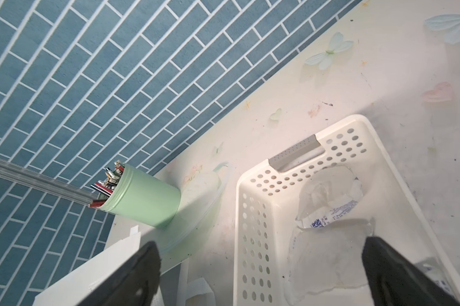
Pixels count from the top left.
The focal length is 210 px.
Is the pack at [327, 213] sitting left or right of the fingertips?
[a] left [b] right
b
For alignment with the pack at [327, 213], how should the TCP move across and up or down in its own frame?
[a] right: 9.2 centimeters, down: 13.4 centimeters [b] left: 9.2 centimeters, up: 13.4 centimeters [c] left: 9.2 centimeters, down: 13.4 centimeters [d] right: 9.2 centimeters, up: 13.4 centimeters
a
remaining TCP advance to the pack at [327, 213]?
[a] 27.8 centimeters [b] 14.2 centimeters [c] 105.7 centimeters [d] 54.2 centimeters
b
